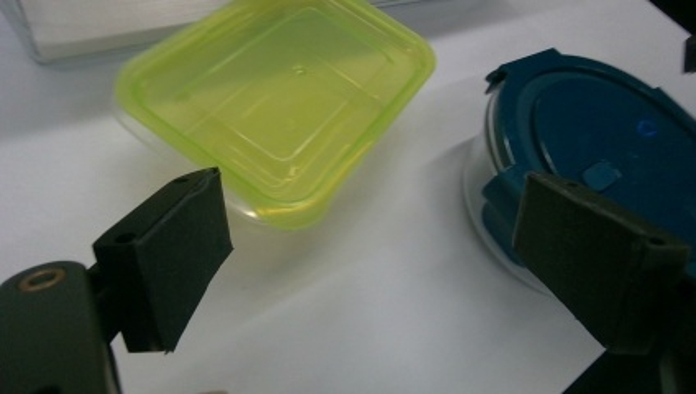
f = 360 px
Of the teal-lidded container at column 609, row 133 and the point at column 621, row 225, the one in front from the camera's view is the point at column 621, row 225.
Depth comparison of the yellow-green container at column 281, row 99 and the point at column 439, row 206: the farther is the point at column 439, row 206.
The range from the camera to the point at column 455, row 332 is 185 mm.
The segment joining the point at column 455, row 332 and the teal-lidded container at column 609, row 133 has a length of 131 mm.
Along the optical axis, the point at column 465, row 178 is offset behind the point at column 604, row 230 by 156 mm.
